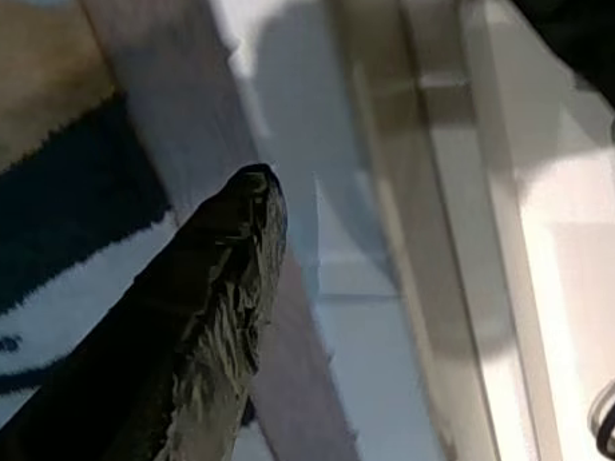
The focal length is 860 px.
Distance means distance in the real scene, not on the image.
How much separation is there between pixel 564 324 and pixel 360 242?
16.4cm

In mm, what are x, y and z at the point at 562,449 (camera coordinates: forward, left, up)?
(330, -100, -88)

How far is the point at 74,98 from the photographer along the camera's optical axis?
0.644 meters

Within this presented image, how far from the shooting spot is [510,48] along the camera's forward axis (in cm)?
26.0

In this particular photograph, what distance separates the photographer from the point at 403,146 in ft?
0.578

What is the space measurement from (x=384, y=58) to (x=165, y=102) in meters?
0.478

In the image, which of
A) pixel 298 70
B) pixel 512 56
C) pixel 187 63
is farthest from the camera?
pixel 187 63

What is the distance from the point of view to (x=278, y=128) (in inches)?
6.16

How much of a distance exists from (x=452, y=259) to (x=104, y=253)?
521mm

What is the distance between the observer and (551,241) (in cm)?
28.9

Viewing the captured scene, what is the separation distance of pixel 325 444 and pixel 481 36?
1.791 feet

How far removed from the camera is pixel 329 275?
0.169 meters

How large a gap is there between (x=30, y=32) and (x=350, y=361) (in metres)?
0.512

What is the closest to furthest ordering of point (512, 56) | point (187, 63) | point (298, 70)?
point (298, 70)
point (512, 56)
point (187, 63)

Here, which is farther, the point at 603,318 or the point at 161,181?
the point at 161,181

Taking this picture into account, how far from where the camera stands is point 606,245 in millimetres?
285

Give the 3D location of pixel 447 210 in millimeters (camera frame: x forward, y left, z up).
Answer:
(210, -34, 5)

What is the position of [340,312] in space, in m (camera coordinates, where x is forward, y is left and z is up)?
(0.172, -0.007, -0.016)

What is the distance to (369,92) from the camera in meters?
0.156

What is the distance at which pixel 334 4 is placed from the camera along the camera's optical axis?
147 millimetres

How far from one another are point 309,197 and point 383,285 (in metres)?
0.023

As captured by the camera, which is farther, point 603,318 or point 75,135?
point 75,135
